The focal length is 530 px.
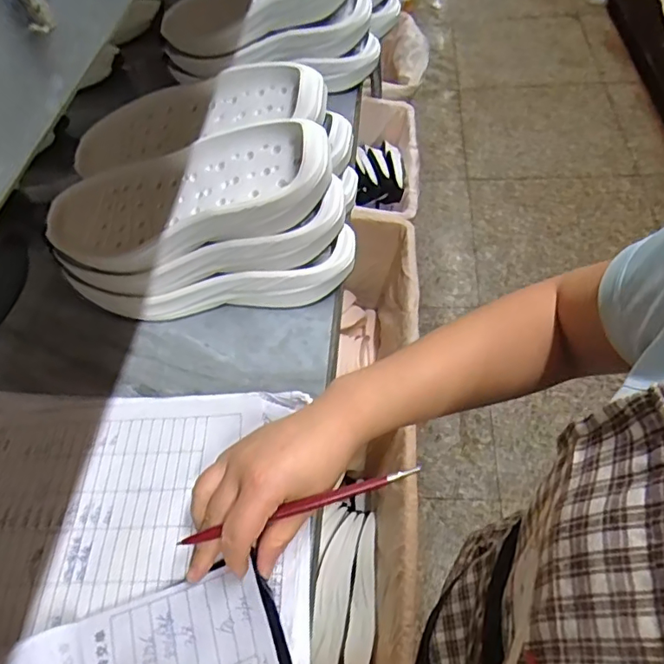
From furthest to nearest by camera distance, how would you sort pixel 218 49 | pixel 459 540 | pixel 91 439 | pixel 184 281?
pixel 459 540, pixel 218 49, pixel 184 281, pixel 91 439

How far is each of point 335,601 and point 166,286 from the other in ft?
2.267

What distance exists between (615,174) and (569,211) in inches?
11.15

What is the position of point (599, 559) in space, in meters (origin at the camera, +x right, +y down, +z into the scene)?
(0.106, 0.091, 0.213)

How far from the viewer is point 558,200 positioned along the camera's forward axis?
1.951 metres

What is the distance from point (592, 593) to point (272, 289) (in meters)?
0.369

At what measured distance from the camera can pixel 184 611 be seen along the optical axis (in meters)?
0.359

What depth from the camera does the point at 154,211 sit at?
1.638 feet

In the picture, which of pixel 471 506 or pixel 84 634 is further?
pixel 471 506

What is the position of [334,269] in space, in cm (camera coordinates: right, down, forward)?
(0.2, -5.9, 50.1)

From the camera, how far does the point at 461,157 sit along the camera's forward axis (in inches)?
86.33

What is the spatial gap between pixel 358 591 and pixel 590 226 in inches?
59.71

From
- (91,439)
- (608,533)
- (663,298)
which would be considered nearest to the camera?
(608,533)

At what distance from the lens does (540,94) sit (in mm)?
2376

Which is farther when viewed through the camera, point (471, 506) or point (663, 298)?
point (471, 506)

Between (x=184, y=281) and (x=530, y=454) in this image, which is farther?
(x=530, y=454)

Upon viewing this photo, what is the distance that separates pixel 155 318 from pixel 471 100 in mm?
2320

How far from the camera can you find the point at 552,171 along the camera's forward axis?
2062mm

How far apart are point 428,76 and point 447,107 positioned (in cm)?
33.4

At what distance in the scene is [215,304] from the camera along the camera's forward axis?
0.528 metres

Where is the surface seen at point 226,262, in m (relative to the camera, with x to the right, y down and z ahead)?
(-0.096, -0.064, 0.487)

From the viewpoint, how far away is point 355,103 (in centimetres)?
74.8

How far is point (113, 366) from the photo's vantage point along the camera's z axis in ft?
1.662
